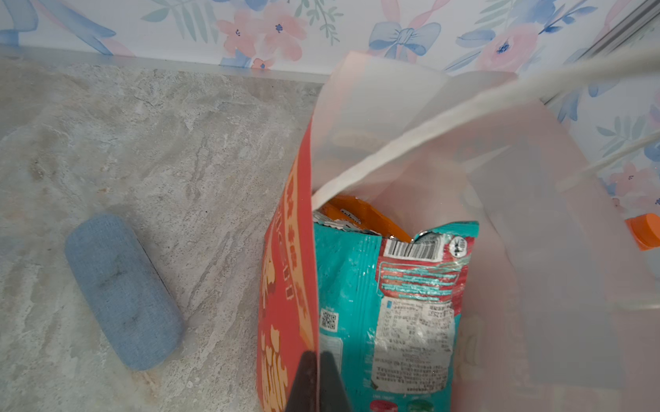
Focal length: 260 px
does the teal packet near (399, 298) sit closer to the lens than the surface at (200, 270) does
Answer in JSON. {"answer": true}
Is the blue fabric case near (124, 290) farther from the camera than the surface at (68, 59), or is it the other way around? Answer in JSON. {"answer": "surface at (68, 59)"}
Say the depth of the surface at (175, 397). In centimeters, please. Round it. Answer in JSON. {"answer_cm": 26}
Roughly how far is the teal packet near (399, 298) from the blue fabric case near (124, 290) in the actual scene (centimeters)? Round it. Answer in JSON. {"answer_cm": 26}
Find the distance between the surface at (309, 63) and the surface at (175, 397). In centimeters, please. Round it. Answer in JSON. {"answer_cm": 52}
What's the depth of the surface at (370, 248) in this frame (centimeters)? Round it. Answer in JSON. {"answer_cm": 16}
